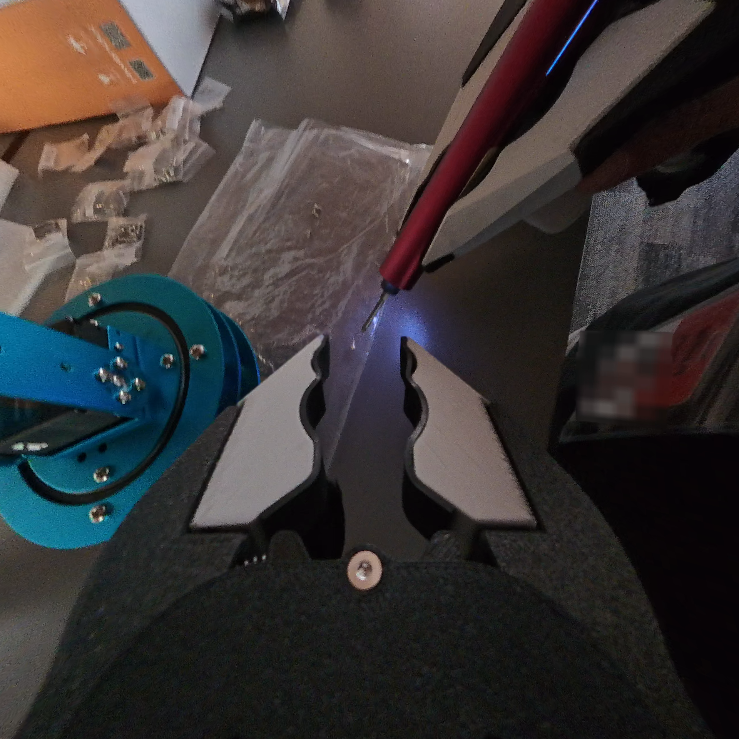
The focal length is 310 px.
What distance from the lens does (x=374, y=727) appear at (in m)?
0.04

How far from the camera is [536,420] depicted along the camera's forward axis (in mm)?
167

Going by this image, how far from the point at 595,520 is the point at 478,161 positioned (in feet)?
0.42

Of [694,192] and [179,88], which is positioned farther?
[694,192]

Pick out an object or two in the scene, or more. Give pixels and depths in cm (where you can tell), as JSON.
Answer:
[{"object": "clear plastic bag", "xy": [296, 224]}, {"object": "dark table", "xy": [500, 320], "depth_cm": 18.6}]

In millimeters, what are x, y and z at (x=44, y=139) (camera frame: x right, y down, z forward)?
(-362, -256, 345)

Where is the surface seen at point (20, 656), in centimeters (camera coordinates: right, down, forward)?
(-20.9, 17.2, 18.6)

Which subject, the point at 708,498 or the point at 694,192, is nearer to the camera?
the point at 708,498

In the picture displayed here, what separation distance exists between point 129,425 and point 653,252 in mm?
1688

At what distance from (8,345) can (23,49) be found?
0.40 meters

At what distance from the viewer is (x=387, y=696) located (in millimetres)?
39

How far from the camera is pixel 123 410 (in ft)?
0.37

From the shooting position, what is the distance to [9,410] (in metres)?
0.11

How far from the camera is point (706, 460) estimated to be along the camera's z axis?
0.13 metres

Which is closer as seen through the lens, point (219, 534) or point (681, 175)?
point (219, 534)

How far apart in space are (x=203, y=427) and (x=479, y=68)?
0.18 metres

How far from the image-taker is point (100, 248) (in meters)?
0.27

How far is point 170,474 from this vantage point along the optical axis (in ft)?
0.24
